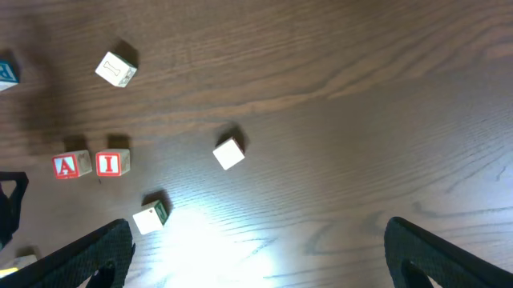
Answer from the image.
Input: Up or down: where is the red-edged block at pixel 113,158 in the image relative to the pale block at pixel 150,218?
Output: Up
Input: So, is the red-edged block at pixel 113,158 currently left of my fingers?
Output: Yes
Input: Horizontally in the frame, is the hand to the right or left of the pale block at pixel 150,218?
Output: Right
